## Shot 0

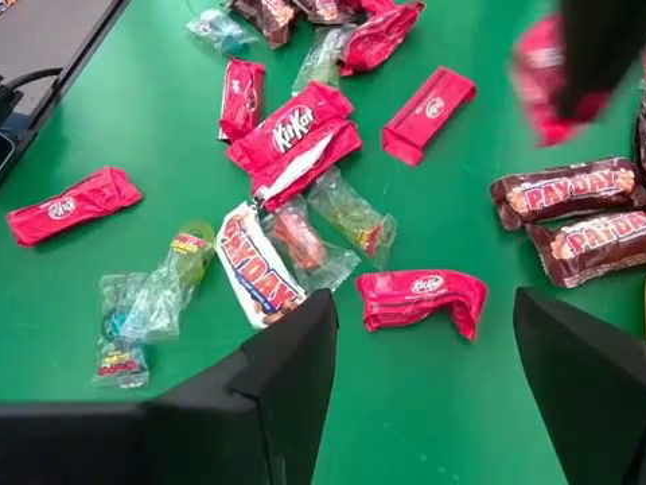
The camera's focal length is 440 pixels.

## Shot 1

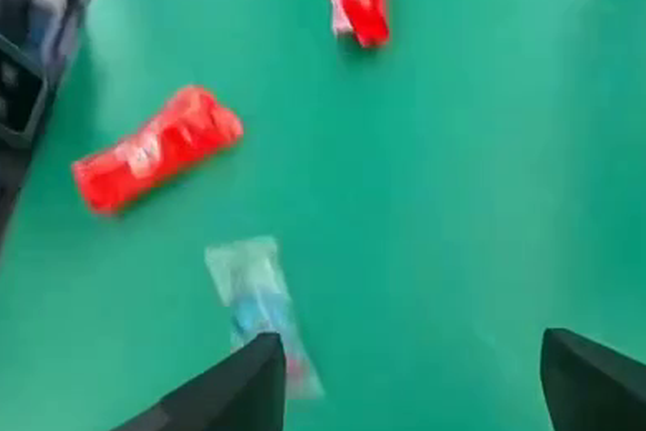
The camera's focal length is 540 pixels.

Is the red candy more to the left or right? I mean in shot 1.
Left
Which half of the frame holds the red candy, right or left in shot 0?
Right
